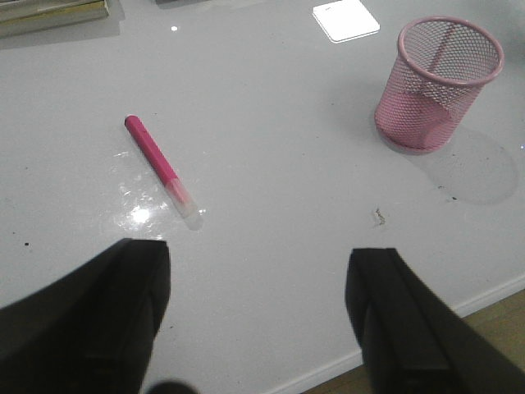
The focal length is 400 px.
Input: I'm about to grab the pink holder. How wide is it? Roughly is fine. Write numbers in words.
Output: eighty millimetres
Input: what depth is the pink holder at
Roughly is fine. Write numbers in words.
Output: three hundred ninety millimetres
